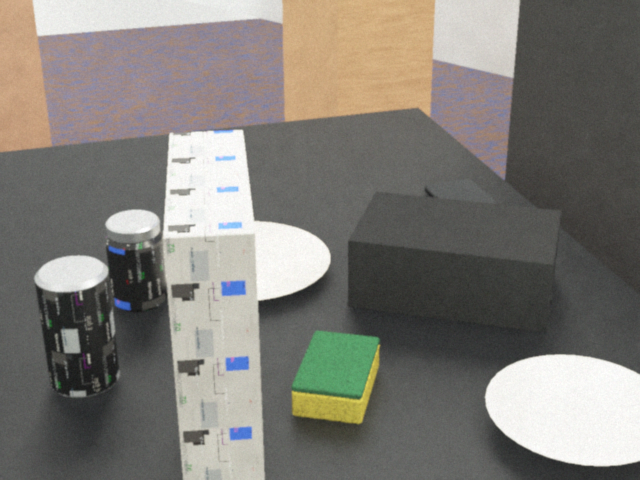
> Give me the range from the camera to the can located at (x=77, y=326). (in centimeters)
91.6 centimetres
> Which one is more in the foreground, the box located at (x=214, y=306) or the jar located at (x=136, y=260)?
The box
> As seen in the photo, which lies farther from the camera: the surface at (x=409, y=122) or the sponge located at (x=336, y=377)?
The surface at (x=409, y=122)
